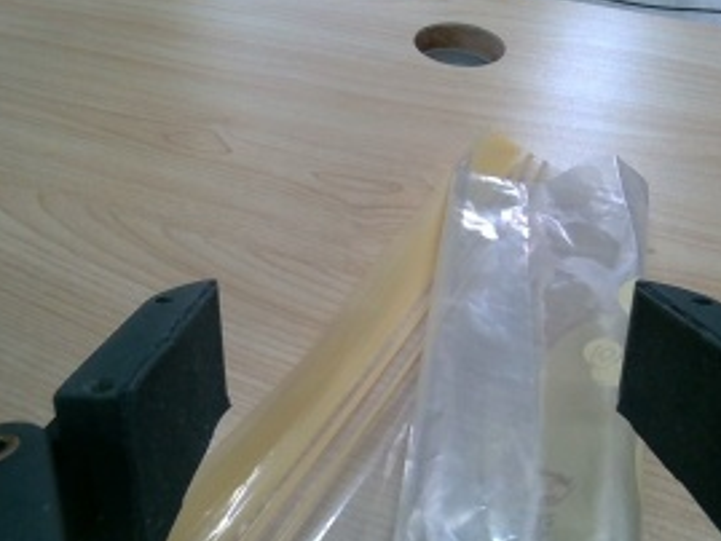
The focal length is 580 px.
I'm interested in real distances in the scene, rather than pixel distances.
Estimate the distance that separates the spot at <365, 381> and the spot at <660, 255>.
Between the spot at <365, 381> and the spot at <660, 255>, the distance is 123 mm.
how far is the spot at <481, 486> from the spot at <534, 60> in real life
The 3D distance between the spot at <534, 60> and the spot at <481, 486> comes to 240 mm.
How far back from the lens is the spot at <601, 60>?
Relative to the camera, the spot at <601, 60> sits at a depth of 312 mm.
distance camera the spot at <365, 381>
The spot at <365, 381> is at a depth of 169 mm.
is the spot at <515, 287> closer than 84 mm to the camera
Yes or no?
No
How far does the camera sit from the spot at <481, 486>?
The z-distance from the camera to the spot at <481, 486> is 146 mm.
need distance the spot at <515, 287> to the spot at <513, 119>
As the crow flies, the spot at <515, 287> to the spot at <513, 119> is 113 mm.
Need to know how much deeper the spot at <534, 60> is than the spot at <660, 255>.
The spot at <534, 60> is farther from the camera than the spot at <660, 255> by 96 mm.
